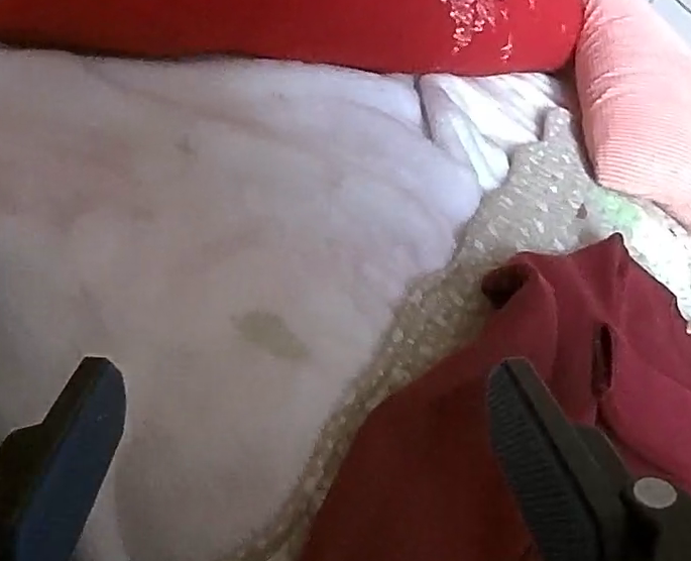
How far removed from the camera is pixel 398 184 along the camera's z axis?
427 mm

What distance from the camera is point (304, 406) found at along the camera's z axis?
0.26 m

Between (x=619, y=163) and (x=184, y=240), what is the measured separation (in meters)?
0.56

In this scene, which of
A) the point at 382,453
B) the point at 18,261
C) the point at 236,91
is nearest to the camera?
the point at 18,261

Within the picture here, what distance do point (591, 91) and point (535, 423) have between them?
0.73 meters

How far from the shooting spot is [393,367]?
1.023 ft

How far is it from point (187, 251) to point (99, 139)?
7.7cm

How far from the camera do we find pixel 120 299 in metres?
0.24

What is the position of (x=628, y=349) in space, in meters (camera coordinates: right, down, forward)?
(0.206, 0.055, 0.416)

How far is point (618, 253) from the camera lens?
51.3cm

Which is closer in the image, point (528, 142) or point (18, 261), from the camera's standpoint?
point (18, 261)

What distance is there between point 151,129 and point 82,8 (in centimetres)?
7.9

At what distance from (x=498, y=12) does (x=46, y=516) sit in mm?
633

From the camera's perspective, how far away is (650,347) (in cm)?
45.4

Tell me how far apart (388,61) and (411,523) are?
38.7 cm

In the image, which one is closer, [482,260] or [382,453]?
[382,453]

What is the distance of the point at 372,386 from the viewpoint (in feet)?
0.96

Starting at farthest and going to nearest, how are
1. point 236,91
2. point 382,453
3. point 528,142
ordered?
point 528,142 → point 236,91 → point 382,453

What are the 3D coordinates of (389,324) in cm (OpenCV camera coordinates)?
(2.4, 2.4, 33.3)

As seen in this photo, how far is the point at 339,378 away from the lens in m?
0.28

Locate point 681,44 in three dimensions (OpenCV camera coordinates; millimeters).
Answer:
(491, -320, 748)

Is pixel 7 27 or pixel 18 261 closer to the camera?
pixel 18 261

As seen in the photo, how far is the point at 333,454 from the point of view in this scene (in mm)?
254
